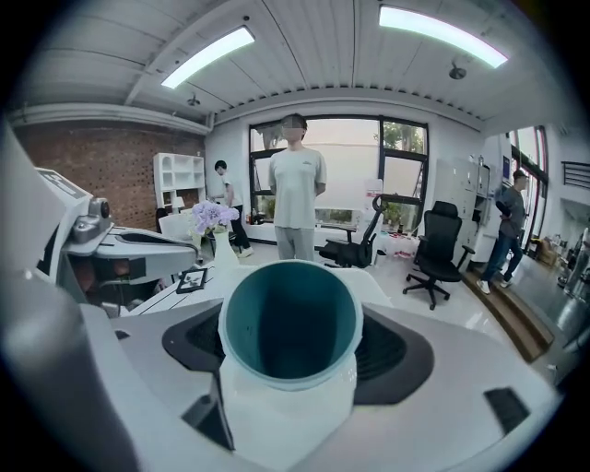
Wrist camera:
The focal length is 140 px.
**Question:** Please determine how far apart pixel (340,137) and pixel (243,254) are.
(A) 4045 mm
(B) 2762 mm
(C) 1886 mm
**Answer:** B

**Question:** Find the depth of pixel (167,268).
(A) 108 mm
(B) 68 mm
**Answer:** A

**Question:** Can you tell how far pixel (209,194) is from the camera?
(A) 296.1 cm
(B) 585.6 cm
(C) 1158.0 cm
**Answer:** A

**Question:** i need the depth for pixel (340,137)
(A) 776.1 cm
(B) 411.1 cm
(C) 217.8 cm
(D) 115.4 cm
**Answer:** C

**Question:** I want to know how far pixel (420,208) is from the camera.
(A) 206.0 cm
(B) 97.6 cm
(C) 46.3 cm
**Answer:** A

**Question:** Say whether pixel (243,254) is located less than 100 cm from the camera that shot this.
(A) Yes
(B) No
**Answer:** B

